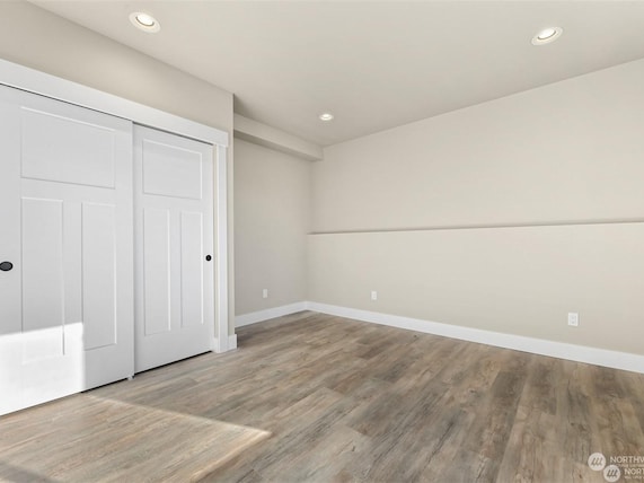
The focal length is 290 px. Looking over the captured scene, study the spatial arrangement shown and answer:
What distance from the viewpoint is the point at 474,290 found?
3.37 metres

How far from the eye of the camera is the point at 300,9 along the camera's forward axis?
6.52 ft

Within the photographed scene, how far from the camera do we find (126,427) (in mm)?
1734

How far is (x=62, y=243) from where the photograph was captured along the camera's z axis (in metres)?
2.03

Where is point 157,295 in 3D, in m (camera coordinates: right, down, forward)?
(-1.50, 0.49, 2.58)

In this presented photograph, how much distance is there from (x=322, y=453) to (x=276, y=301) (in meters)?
2.99

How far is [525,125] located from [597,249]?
1444 mm

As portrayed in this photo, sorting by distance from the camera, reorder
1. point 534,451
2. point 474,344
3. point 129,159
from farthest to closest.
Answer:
point 474,344 > point 129,159 > point 534,451

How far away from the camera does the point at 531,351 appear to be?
9.78ft

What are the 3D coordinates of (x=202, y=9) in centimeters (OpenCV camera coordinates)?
(-83, -161, 198)

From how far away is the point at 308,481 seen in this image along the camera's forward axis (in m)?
1.35

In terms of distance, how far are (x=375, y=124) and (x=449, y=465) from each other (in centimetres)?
375

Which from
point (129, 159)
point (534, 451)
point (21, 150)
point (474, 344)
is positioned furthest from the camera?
point (474, 344)

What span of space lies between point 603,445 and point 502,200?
2.38 m

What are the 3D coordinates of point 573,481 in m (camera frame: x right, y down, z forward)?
(1.17, 1.12, 1.36)

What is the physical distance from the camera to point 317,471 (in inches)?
55.6

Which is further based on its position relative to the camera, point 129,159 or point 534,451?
point 129,159

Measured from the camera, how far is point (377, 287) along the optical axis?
13.6 feet

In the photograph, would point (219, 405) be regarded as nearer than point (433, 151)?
Yes

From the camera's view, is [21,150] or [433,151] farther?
[433,151]

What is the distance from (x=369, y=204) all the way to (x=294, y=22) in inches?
106

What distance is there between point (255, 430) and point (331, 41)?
2.84 meters

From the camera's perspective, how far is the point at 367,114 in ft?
12.1
